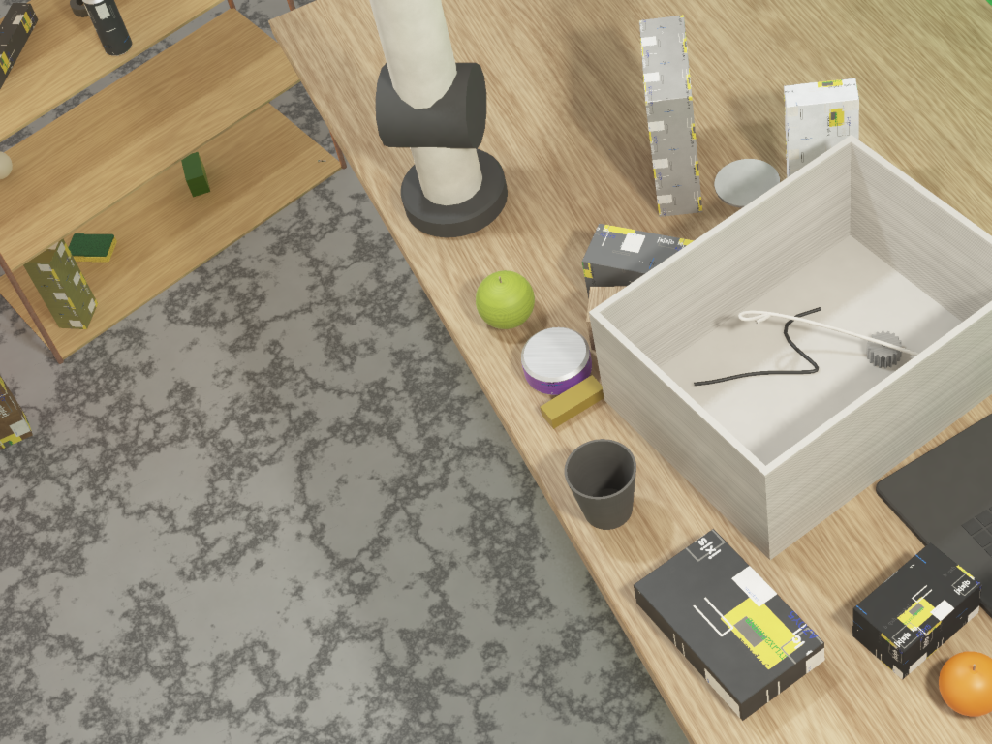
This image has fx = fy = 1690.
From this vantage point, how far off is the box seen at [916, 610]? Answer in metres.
1.8
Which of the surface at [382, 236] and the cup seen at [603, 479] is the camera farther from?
surface at [382, 236]
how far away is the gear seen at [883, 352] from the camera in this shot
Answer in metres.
2.0
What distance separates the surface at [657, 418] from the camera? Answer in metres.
1.9
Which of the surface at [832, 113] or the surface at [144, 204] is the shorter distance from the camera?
surface at [832, 113]
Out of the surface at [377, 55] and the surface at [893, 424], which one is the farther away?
surface at [377, 55]
